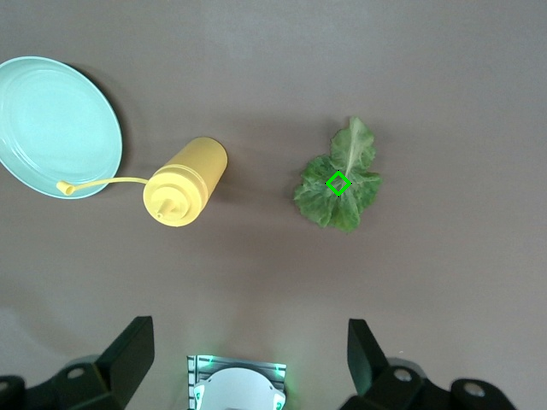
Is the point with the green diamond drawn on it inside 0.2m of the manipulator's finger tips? no
